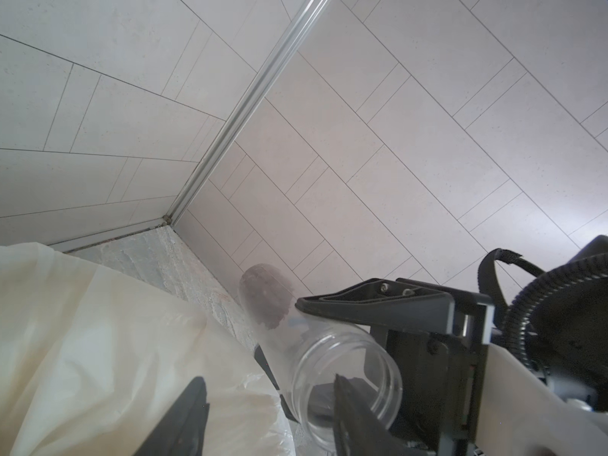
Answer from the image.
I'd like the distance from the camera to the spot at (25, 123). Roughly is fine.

Around 28 cm.

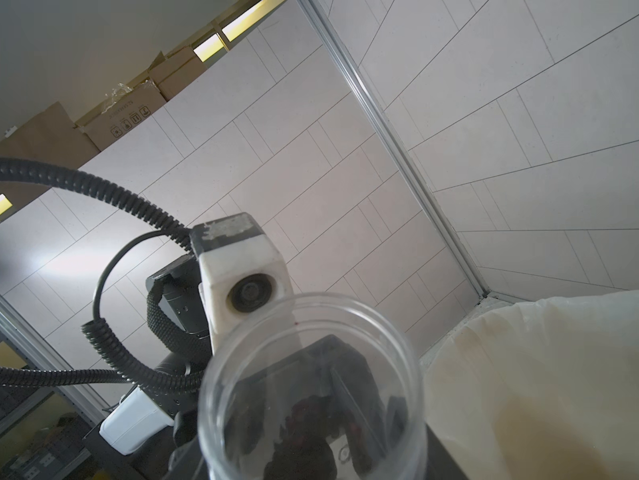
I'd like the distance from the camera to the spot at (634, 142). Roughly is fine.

Around 35 cm.

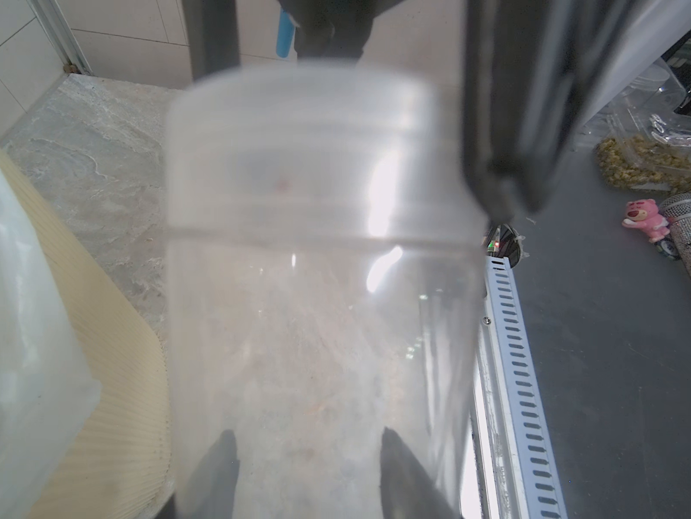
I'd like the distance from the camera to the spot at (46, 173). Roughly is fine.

Around 40 cm.

